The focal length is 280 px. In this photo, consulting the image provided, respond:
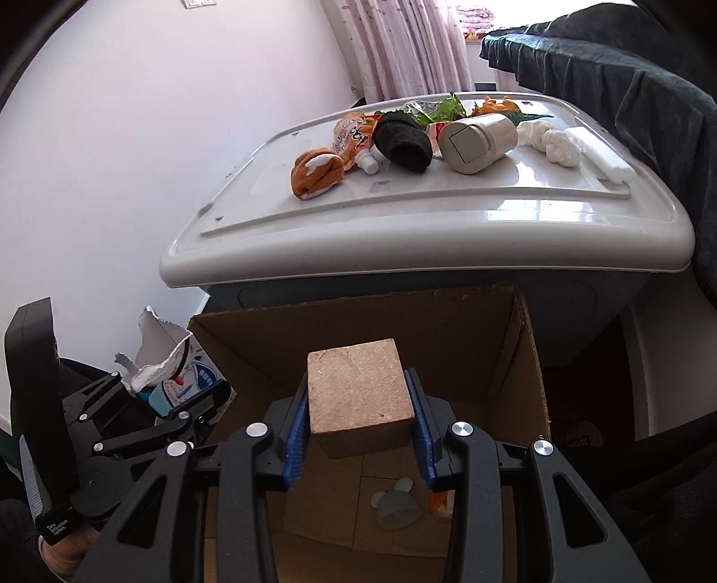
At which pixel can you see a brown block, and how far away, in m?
(359, 394), 0.092 m

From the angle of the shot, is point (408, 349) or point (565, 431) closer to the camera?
point (408, 349)

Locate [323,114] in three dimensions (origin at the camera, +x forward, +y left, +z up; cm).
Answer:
(123.0, 21.3, 108.0)

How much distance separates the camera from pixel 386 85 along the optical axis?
4.925 feet

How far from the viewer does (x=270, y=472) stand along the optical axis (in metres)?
0.063

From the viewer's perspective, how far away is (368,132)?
10.14 inches

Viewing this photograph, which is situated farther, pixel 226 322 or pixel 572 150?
pixel 226 322

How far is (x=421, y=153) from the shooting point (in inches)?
8.32

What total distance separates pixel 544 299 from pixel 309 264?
213mm

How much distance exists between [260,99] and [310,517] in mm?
1277

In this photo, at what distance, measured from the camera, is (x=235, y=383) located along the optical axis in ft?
1.176

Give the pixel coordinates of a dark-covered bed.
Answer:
(650,89)

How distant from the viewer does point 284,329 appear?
288mm

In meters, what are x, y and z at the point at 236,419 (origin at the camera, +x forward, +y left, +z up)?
(0.348, 0.182, -0.158)

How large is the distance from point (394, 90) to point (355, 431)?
7.193ft

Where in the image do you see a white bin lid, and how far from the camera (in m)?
(447,224), 0.173 m

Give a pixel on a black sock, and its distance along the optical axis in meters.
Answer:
[403,141], 0.206 meters

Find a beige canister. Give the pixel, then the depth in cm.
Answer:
(477, 141), 17.7 cm

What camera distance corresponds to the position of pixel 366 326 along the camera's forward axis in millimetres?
261

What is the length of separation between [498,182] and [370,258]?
13.2 cm

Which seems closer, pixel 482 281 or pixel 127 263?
pixel 482 281

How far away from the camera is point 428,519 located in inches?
12.91

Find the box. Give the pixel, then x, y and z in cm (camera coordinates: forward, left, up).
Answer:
[403, 323], at (24.7, -3.7, -1.1)
